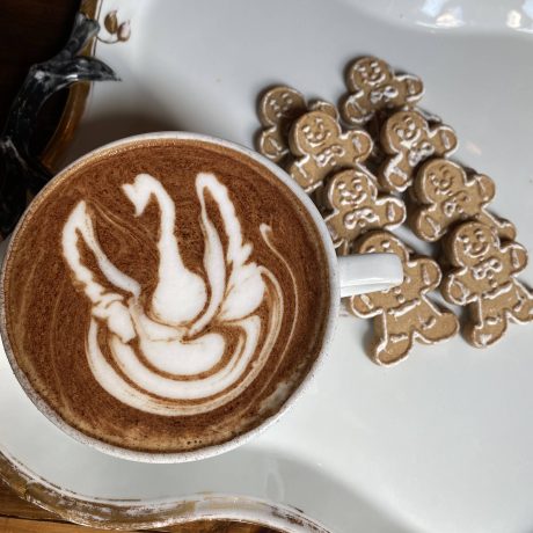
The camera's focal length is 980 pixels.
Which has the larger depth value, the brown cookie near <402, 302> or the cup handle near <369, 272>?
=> Looks like the brown cookie.
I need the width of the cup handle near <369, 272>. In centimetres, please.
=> Around 1.1 cm across.
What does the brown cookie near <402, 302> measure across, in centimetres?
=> Probably around 3.3 cm.
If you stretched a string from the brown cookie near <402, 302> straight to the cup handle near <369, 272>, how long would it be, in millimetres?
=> Roughly 53 mm in a straight line.
